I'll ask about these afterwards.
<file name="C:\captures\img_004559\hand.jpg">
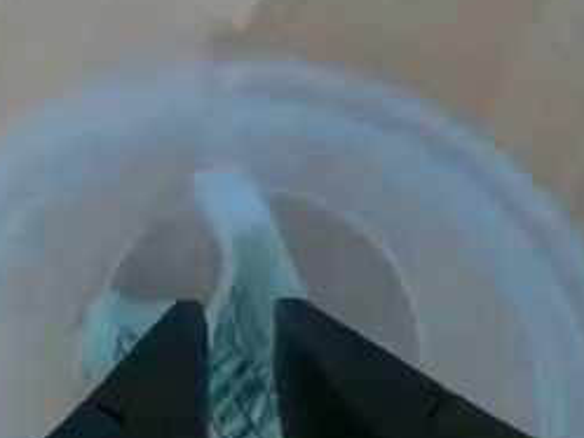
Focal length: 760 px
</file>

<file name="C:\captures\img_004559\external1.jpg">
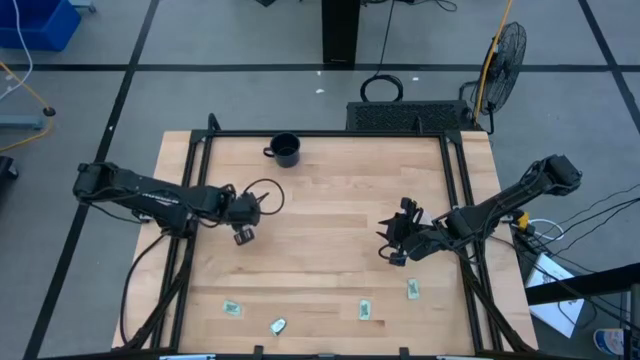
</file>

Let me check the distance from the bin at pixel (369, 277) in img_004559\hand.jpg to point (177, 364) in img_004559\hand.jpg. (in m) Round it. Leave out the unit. 0.08
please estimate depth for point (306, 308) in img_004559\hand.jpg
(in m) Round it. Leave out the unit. 0.10
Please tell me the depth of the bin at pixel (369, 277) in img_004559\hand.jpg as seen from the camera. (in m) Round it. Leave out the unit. 0.15
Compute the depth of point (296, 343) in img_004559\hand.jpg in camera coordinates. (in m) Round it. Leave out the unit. 0.09
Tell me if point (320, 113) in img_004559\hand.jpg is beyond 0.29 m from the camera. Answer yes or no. No.
